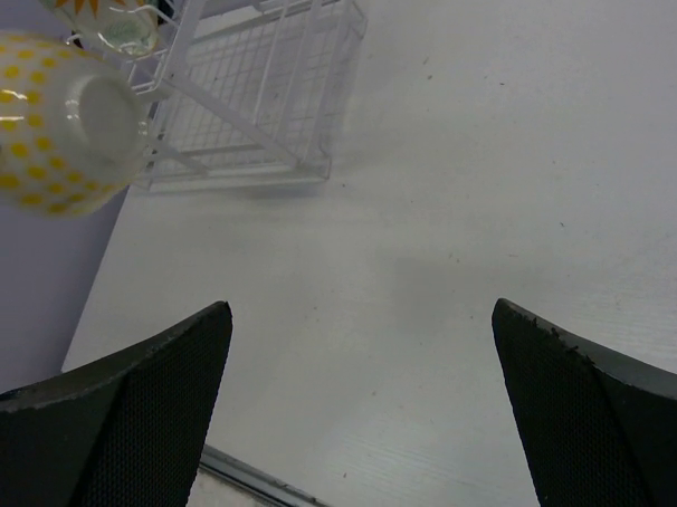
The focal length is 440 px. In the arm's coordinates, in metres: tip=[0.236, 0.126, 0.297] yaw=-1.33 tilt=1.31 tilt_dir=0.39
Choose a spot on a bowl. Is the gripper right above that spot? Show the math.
Bowl: at (73, 118)
Going straight down, the gripper lands at: (530, 375)
Gap right in the picture ~ -0.169 m
Gap up in the picture ~ 0.120 m
Picture right, in the arm's axes = (cos(yaw), sin(yaw)) = (cos(-1.33), sin(-1.33)) = (0.238, -0.971)
Picture up, in the arm's axes = (-sin(yaw), cos(yaw)) = (0.971, 0.238)
Move = gap right * picture right + gap up * picture up = -0.169 * (0.238, -0.971) + 0.120 * (0.971, 0.238) = (0.076, 0.193) m
Goal = tip + move = (0.236, 0.126) + (0.076, 0.193) = (0.312, 0.319) m
Length of the move = sqrt(0.076**2 + 0.193**2) = 0.207 m
Lined up (within 0.02 m)? 0.207 >= 0.02, so no
